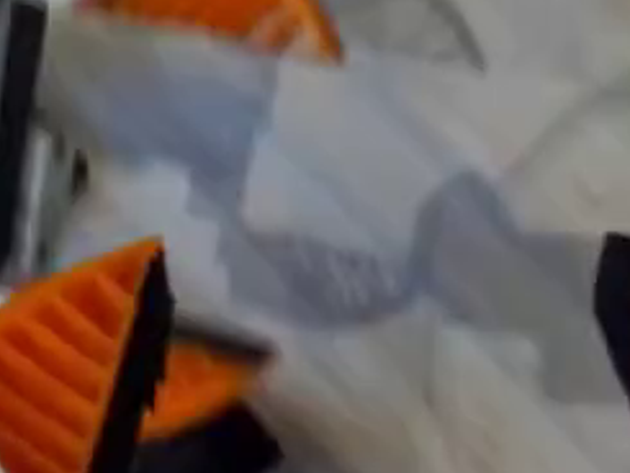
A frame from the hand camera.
**For this image, determine the depth of the spot at pixel (495, 317).
a) 42.2 centimetres
b) 20.6 centimetres
c) 29.5 centimetres**
a

**For this image, determine the depth of the spot at pixel (309, 433).
a) 92.2 centimetres
b) 46.6 centimetres**
b

**For this image, determine the depth of the spot at pixel (369, 26).
a) 66.3 centimetres
b) 41.8 centimetres
c) 26.3 centimetres
d) 105.2 centimetres**
b

**For this image, determine the depth of the spot at pixel (42, 111).
a) 24.5 centimetres
b) 12.4 centimetres
c) 48.5 centimetres**
c

**For this image, determine the depth of the spot at pixel (248, 8).
a) 26.7 centimetres
b) 42.4 centimetres
c) 16.8 centimetres**
a

**For this image, determine the depth of the spot at pixel (330, 134).
a) 92.8 centimetres
b) 20.2 centimetres
c) 198.9 centimetres
d) 43.3 centimetres**
d

**Need depth of the spot at pixel (387, 242) from the camera.
a) 20.3 centimetres
b) 9.5 centimetres
c) 43.3 centimetres**
c

**How far would I have to move to get from the spot at pixel (495, 317) to the spot at pixel (248, 8) in a straight line?
a) 21.1 centimetres
b) 42.6 centimetres**
a

